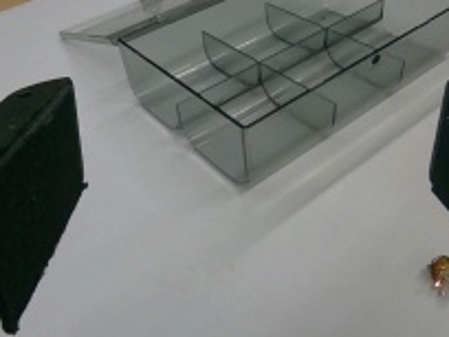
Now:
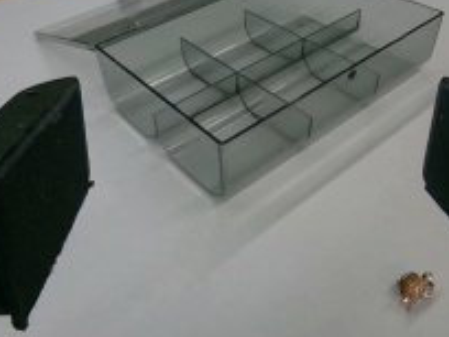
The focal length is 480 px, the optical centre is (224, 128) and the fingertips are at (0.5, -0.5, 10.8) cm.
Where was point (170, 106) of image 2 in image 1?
[195, 95]
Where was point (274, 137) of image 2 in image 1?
[297, 125]
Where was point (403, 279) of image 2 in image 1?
[435, 262]
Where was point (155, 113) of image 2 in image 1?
[178, 104]
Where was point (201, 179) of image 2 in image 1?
[225, 168]
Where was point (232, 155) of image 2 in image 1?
[254, 143]
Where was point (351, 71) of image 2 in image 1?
[373, 57]
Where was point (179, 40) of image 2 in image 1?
[201, 34]
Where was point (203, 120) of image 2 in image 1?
[228, 108]
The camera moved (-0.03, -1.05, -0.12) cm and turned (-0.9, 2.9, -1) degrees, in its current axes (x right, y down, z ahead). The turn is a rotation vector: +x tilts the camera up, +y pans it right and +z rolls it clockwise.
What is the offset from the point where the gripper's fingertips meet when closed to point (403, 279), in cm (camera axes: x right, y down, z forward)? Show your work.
Match in image 1: (435, 262)
Lens distortion: small
Without the rotation = (435, 262) rotated by (0.9, -2.9, 1) degrees = (404, 255)
Parallax in y = 255 − 279 = -24 px
Pixels from centre = 255 − 128 = 127 px
Depth = (focal length × move down − pixels from centre × move ahead) ÷ parallax = (480 × (-1.05) − 127 × (-0.12)) ÷ (-24) = (-504 − (-15.24)) ÷ (-24) = -488.76 ÷ (-24) = 20.4 cm
Right of the camera = (x − centre x) × depth ÷ focal length = (403 − 224) × 20.4 ÷ 480 = 7.6 cm
Down from the camera = (y − centre y) × depth ÷ focal length = (279 − 128) × 20.4 ÷ 480 = 6.4 cm
Offset = (right, down, depth) − fingertips = (7.6, 6.4, 20.4) − (0.5, -0.5, 10.8) = (7.1, 6.9, 9.6) cm
Is that point where the fingertips would close? no
